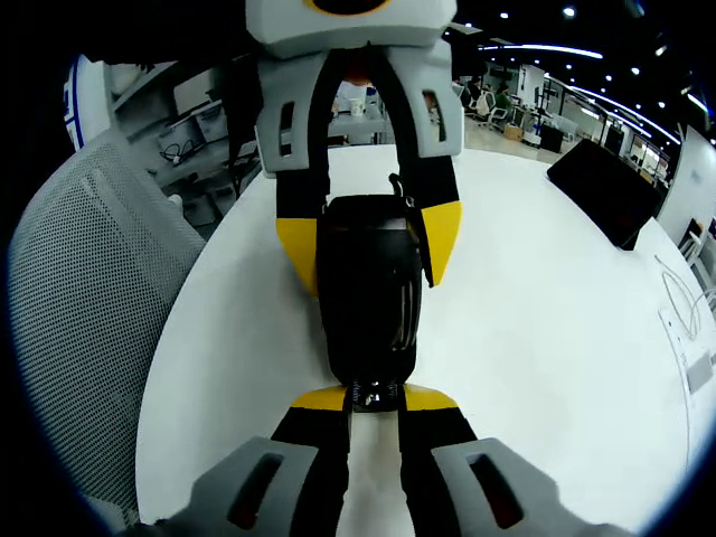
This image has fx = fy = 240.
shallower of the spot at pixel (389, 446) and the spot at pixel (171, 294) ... the spot at pixel (389, 446)
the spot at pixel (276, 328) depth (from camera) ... 6.2 in
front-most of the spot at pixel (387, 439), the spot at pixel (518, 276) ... the spot at pixel (387, 439)
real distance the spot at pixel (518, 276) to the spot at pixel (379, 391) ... 6.1 in
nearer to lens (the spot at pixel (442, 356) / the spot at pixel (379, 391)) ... the spot at pixel (379, 391)
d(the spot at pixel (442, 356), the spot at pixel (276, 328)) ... 4.5 in
